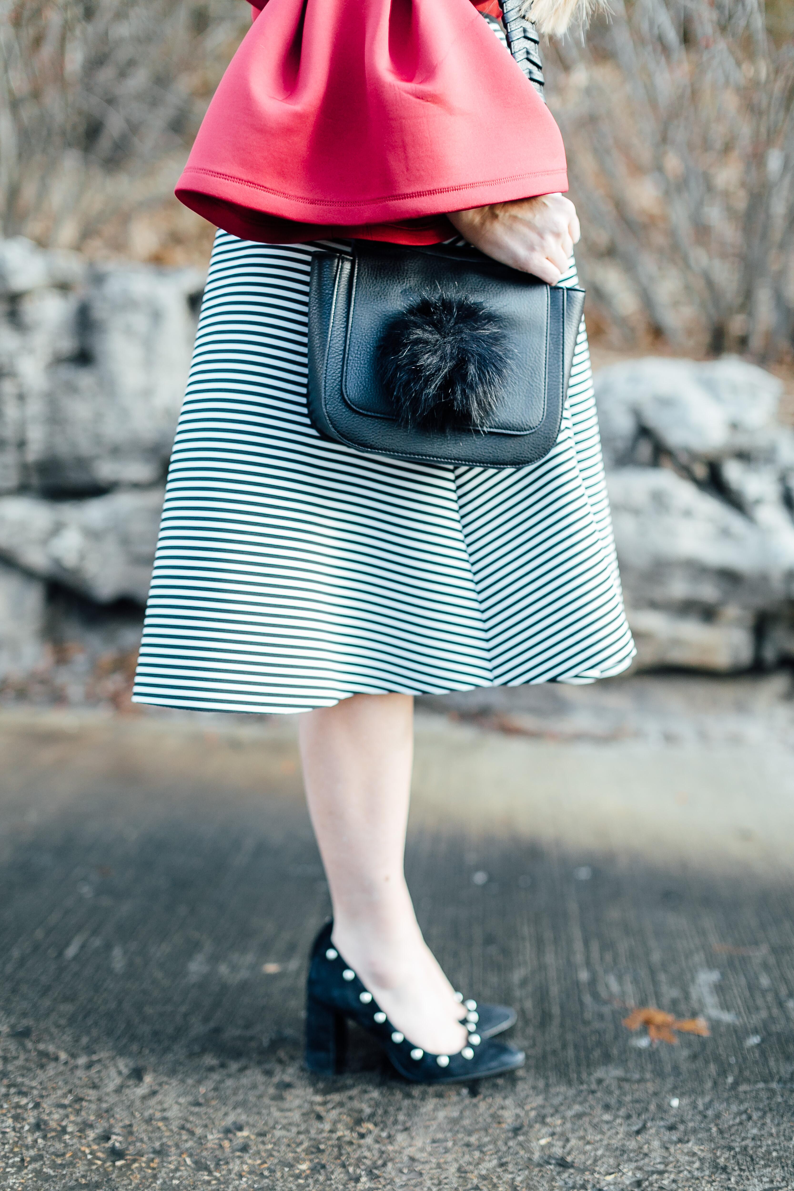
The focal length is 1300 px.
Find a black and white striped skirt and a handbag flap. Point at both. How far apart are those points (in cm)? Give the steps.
Black and white striped skirt: at (358, 536), depth ≈ 129.0 cm
Handbag flap: at (458, 280), depth ≈ 122.7 cm
Difference across the image ≈ 25.7 cm
Depth difference = 129.0 - 122.7 = 6.3 cm
Distance = sqrt(difference across the image^2 + depth difference^2) = sqrt(25.7^2 + 6.3^2) = 26.5 cm
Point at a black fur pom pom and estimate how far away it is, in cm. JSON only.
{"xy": [444, 363], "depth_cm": 117.1}
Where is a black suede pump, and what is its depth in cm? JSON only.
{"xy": [368, 1015], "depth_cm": 138.8}
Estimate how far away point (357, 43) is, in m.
1.16
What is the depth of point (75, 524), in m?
2.60
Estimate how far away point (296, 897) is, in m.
1.79
